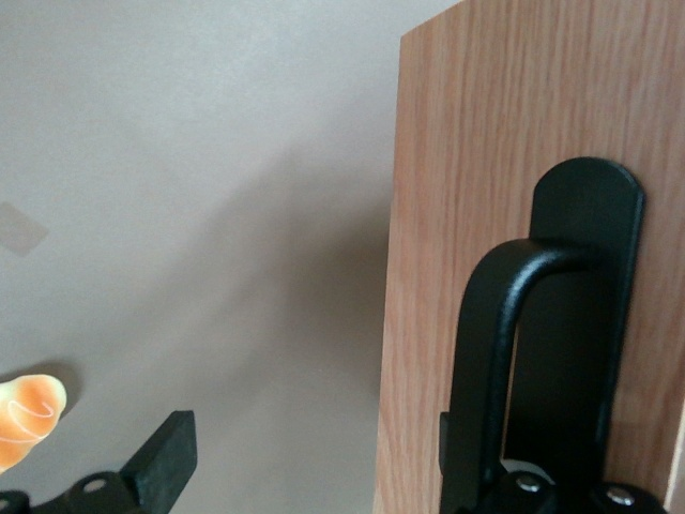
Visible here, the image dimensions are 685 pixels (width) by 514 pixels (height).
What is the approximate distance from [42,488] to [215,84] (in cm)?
32.0

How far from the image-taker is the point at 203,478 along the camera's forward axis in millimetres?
351

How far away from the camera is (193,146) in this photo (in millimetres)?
302

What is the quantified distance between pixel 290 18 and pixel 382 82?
0.090 meters

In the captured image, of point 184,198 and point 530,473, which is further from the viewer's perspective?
point 184,198

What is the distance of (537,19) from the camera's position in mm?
116

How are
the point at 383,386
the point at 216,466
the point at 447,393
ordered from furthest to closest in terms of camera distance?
the point at 216,466 > the point at 383,386 > the point at 447,393

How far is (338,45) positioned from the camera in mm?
333

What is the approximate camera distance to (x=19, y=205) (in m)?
0.265

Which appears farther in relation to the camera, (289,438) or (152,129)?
(289,438)

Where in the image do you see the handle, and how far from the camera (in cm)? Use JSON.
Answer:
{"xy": [498, 353], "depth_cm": 9.5}

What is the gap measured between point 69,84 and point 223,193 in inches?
4.58

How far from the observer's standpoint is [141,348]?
312 millimetres

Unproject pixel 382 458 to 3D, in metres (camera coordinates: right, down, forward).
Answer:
(0.018, 0.097, 0.204)

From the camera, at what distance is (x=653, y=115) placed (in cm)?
9.1

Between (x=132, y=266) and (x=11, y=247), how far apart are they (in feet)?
0.232

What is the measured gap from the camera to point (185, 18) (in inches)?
11.22

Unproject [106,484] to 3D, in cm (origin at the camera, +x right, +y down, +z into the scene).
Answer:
(-5.9, 5.5, 10.2)
